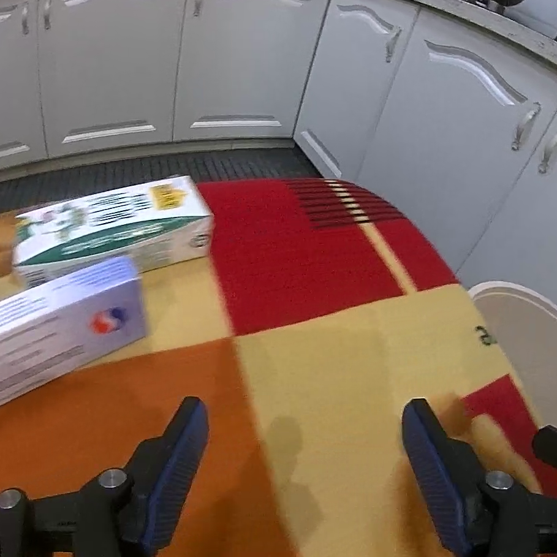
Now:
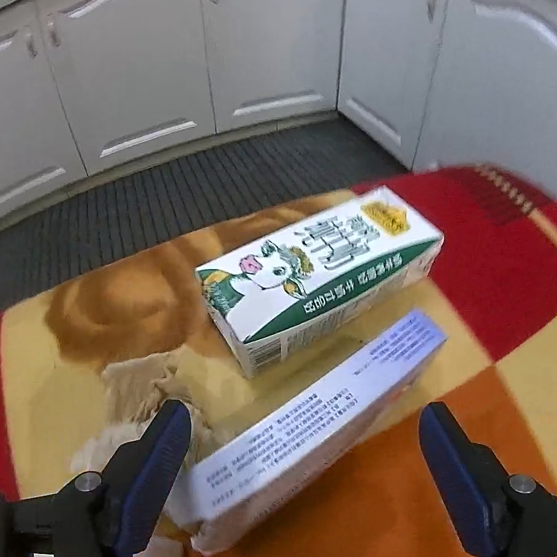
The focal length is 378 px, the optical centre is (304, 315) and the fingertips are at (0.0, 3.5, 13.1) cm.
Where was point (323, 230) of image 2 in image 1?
[109, 200]
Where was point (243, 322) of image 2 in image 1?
[21, 253]
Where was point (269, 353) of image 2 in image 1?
[39, 280]
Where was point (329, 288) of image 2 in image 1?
[88, 239]
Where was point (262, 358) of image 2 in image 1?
[35, 284]
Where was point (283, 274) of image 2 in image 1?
[63, 225]
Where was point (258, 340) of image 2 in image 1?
[26, 266]
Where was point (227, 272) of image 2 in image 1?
[31, 220]
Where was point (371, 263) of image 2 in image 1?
[130, 225]
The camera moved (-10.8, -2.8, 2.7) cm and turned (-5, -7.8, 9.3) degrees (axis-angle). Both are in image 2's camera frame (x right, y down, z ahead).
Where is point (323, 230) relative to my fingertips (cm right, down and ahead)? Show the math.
Same point in image 1: (109, 200)
Lens distortion: too large to triangulate
Depth ≈ 17.6 cm
Right of the camera = (x - centre x) · depth / focal length = (323 - 304) · 17.6 / 378 = 0.9 cm
Down from the camera = (y - centre y) · depth / focal length = (230 - 315) · 17.6 / 378 = -4.0 cm
From the fingertips = (right, down, depth) - fingertips = (0.9, -4.0, 17.6) - (0.0, 3.5, 13.1) = (0.9, -7.5, 4.5) cm
Between the fingers? no
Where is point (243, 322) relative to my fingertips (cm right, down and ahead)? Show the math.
Same point in image 1: (21, 253)
Lens distortion: too large to triangulate
Depth ≈ 14.8 cm
Right of the camera = (x - centre x) · depth / focal length = (243 - 304) · 14.8 / 378 = -2.4 cm
Down from the camera = (y - centre y) · depth / focal length = (322 - 315) · 14.8 / 378 = 0.3 cm
From the fingertips = (right, down, depth) - fingertips = (-2.4, 0.3, 14.8) - (0.0, 3.5, 13.1) = (-2.4, -3.2, 1.7) cm
Between the fingers? no
